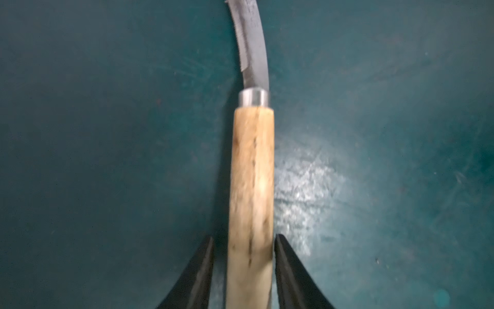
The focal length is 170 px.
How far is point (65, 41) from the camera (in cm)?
8.9
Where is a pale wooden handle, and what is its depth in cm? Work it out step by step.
Location: (249, 269)
Opposite edges: (229, 207), (273, 208)
Apparent size = sqrt((273 - 229)^2 + (208 - 207)^2) = 44 px
Actual size: about 2.1 cm
Distance from the camera = focal length * actual size / apparent size = 170 * 2.1 / 44 = 8.1 cm
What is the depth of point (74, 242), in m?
0.092
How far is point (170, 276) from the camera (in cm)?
9.6
